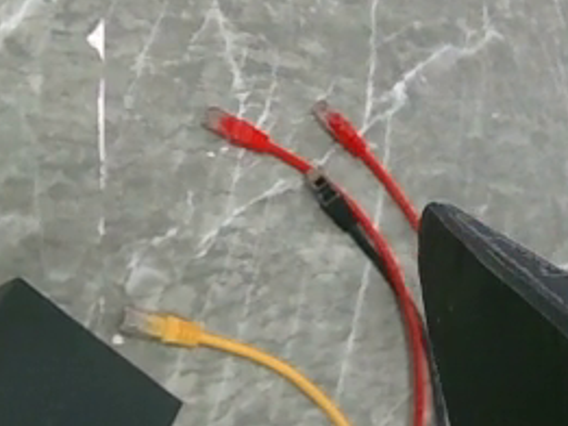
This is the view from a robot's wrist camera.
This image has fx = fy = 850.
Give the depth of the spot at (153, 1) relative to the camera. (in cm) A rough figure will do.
Approx. 49 cm

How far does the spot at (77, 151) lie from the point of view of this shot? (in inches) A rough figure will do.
Approx. 17 in

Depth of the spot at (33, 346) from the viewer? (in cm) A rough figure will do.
Approx. 37 cm

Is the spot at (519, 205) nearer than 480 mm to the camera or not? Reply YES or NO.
NO

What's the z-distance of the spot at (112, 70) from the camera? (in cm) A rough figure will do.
Approx. 46 cm

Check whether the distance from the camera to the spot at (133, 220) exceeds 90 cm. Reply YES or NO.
NO

